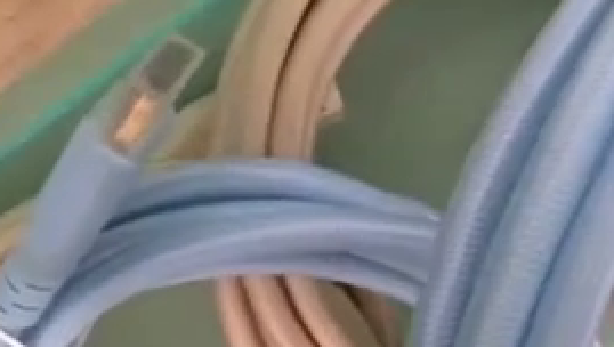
So how much further back is the spot at <423, 103> than the blue coil at <544, 261>, then? Use m. Just the number. 0.101
Can you tell how far the spot at <300, 291> is from the camera? Use m. Just the number. 0.139
Which object has the greater depth, the spot at <300, 76> or the spot at <12, 94>? spot at <12, 94>
How much farther than the spot at <544, 204> is the spot at <249, 222> from the camera? Use m. Just the number. 0.037
What's the z-distance of the spot at <373, 106> from the camera? Use m. Just the number. 0.179
Between the blue coil at <544, 261> and the spot at <300, 76>, how far is it? Use m. Just the number. 0.063
